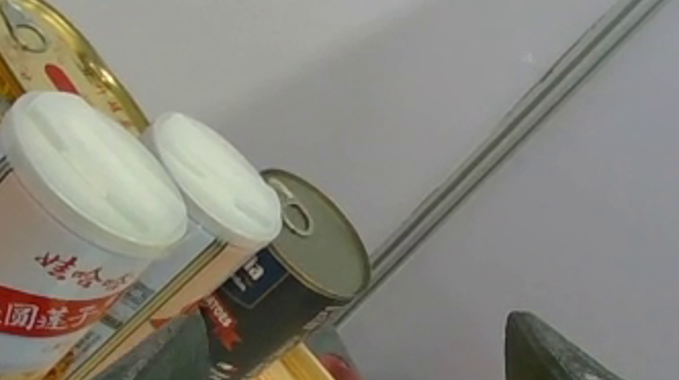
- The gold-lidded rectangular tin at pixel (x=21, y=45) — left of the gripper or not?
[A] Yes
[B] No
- A
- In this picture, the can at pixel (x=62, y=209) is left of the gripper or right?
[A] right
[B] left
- B
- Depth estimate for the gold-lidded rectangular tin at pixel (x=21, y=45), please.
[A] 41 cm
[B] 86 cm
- A
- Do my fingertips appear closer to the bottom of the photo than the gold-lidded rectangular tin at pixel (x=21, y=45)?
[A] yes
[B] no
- A
